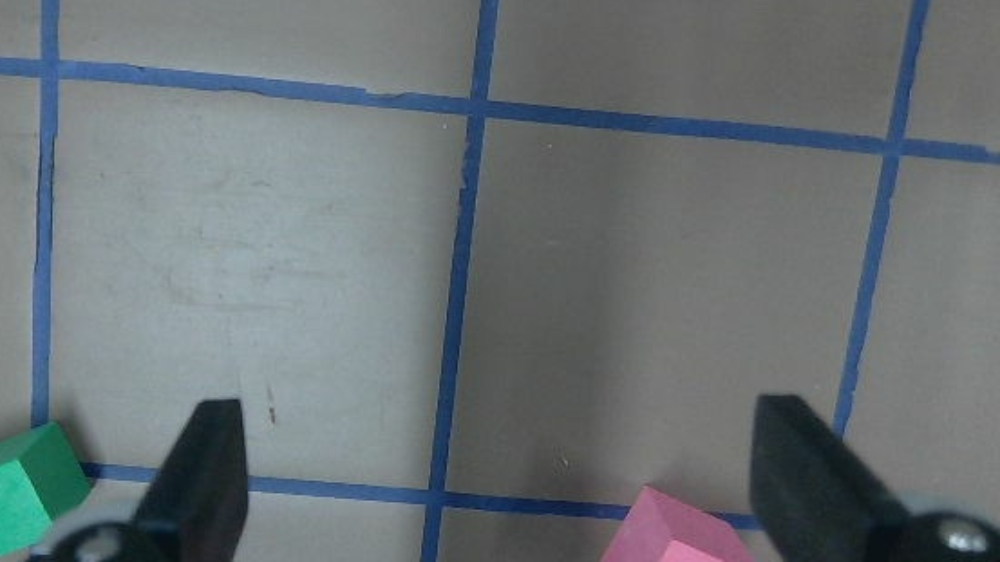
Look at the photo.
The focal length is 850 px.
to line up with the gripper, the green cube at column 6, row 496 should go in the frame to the right.
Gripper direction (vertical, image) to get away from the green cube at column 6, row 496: up.
